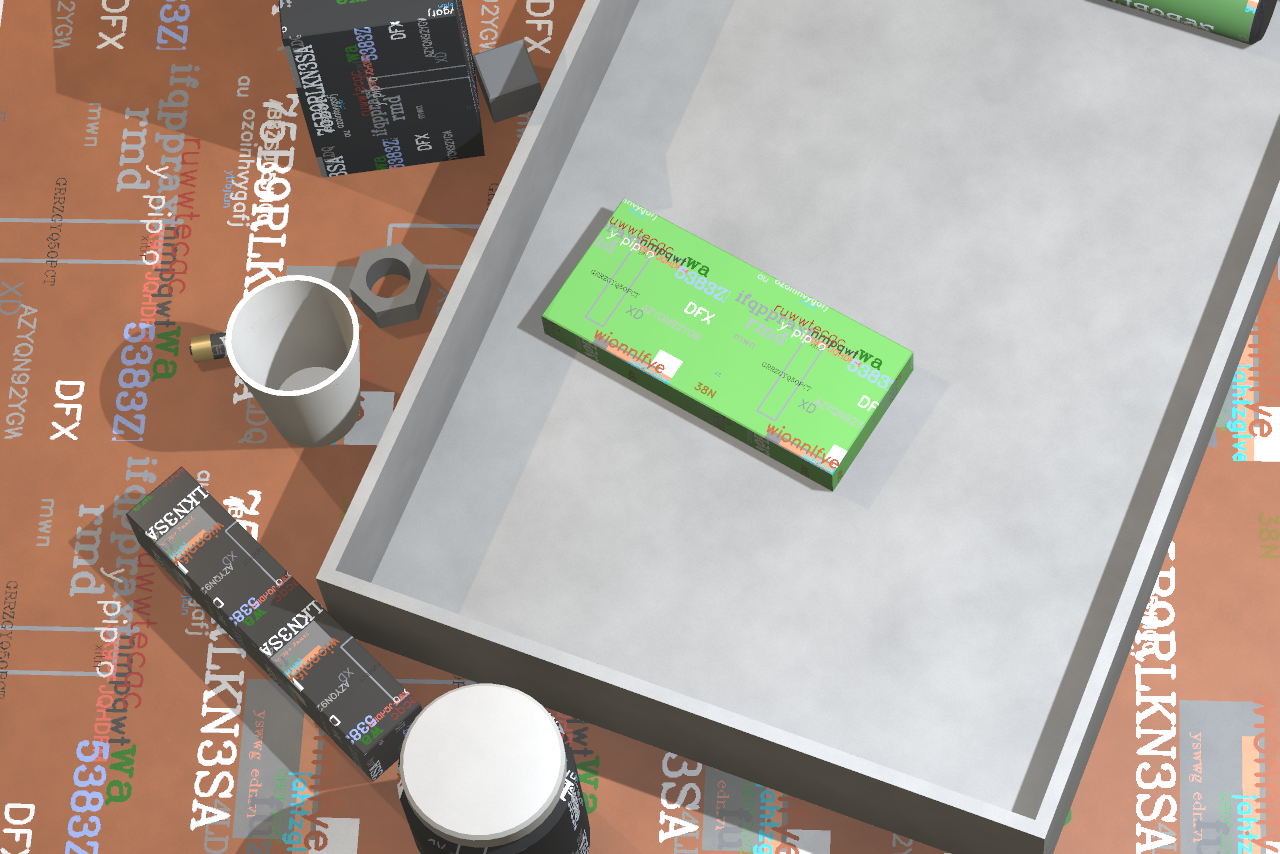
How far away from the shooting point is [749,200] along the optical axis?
224.1 centimetres

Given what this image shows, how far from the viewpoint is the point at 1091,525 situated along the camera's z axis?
2147 millimetres

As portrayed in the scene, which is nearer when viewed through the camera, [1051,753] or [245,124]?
[1051,753]

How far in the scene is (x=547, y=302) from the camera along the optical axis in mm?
2223

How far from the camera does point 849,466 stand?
2.169m

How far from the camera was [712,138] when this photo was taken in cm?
225.9

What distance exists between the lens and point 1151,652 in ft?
6.948

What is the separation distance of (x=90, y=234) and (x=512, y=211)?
9.92 inches

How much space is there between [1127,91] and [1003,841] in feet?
1.530

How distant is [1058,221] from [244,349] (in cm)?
45.5

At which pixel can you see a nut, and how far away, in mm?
(385, 266), 2230 mm

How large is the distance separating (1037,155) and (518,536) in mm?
364

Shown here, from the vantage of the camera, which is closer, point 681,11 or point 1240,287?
point 1240,287

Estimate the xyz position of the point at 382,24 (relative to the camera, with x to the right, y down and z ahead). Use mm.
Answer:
(-136, -213, 2126)

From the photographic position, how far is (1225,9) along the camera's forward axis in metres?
2.225

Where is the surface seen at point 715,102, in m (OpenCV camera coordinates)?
(0.043, -0.183, 2.269)

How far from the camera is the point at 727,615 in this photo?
7.017 feet
